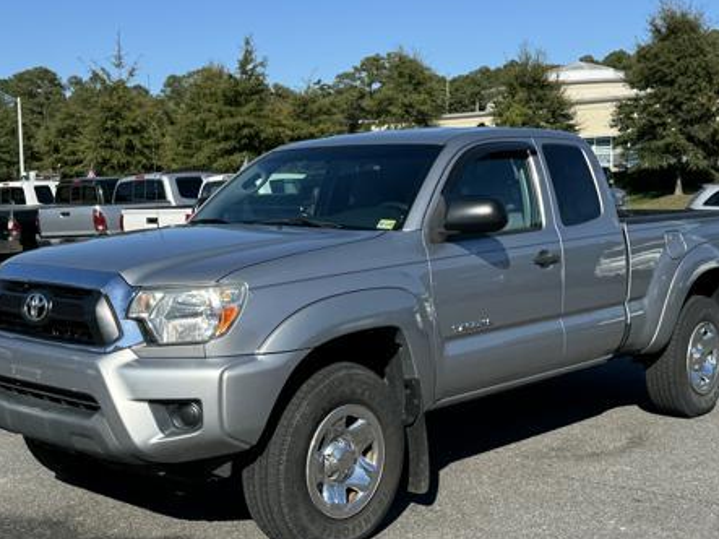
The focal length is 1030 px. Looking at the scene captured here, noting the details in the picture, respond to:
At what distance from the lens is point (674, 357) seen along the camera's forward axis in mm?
6984

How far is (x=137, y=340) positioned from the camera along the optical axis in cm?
425

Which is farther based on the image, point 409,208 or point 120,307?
point 409,208

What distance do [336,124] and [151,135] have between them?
1035 centimetres

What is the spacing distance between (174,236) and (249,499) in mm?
1423

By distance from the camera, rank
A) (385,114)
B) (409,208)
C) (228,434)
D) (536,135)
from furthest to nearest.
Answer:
(385,114) > (536,135) > (409,208) > (228,434)

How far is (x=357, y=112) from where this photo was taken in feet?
213

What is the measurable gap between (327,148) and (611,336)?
6.82 feet

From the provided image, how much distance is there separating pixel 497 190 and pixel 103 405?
2.65 m

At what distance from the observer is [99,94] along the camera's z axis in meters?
37.6

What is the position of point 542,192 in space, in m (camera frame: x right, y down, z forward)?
(1.07, -0.45, 6.02)

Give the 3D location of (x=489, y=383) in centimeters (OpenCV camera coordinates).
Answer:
(69, 61, 546)

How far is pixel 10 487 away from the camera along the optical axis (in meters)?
5.59

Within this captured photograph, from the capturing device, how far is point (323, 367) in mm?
4646

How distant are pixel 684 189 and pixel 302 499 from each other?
1633 inches

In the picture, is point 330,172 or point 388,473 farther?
point 330,172

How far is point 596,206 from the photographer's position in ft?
21.0

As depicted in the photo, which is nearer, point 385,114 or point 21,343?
point 21,343

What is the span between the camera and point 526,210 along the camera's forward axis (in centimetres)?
593

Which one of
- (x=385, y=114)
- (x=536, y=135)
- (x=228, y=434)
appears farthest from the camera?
(x=385, y=114)

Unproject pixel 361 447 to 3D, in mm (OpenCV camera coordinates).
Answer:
(7, 820, 4736)

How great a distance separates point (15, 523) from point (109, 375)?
4.46 feet

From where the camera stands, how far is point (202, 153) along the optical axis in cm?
3637
